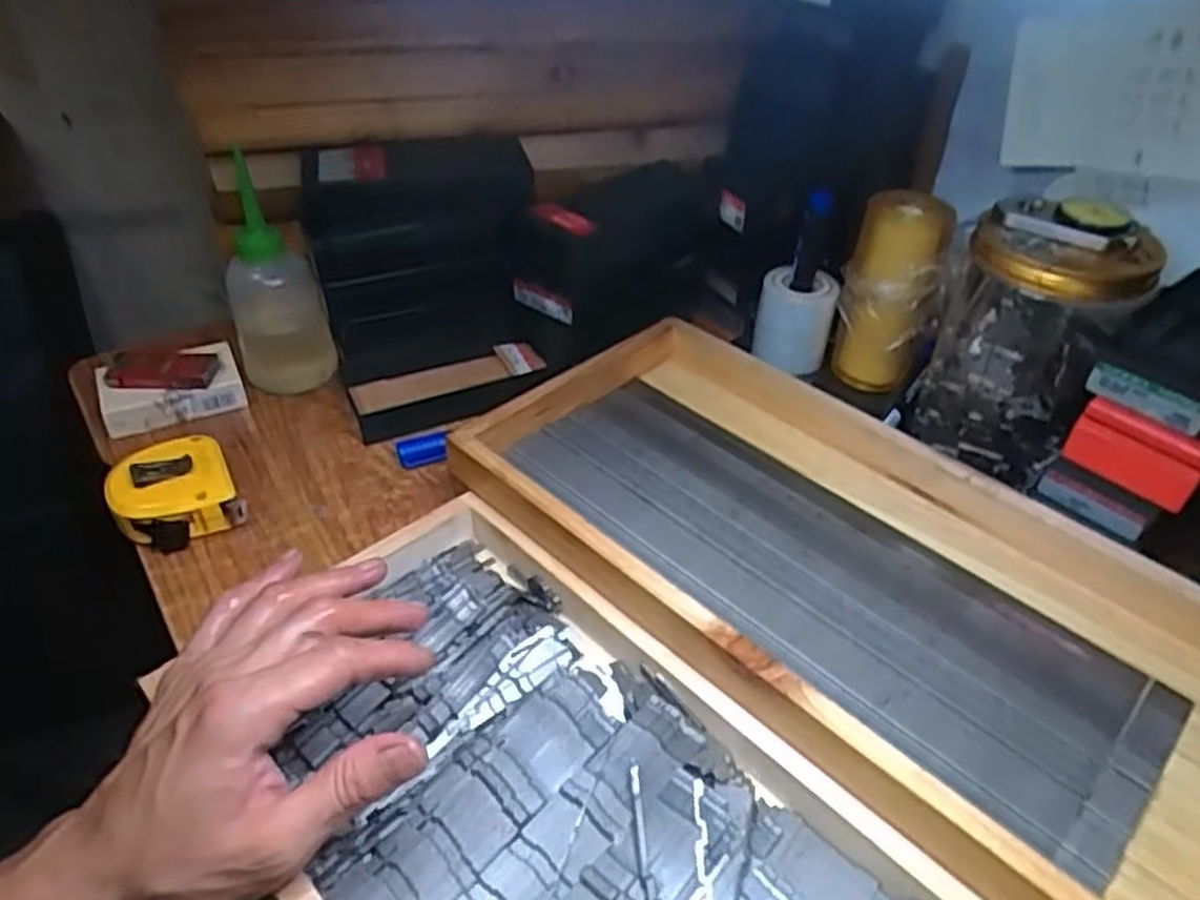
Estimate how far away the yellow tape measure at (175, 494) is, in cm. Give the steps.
Endpoints: (114, 519), (230, 471)
Real size ≈ 7.5 cm
Apparent size = √((230 - 114)² + (519 - 471)²) = 126 px
Focal length ≈ 840 px
Depth = focal length · real size / apparent size = 840 · 7.5 / 126 = 50.0 cm
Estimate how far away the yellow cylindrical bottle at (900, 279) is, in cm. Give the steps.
Endpoints: (909, 189), (873, 393)
Real size ≈ 14.1 cm
Apparent size = √((909 - 873)² + (393 - 189)²) = 207 px
Depth = focal length · real size / apparent size = 840 · 14.1 / 207 = 57.2 cm
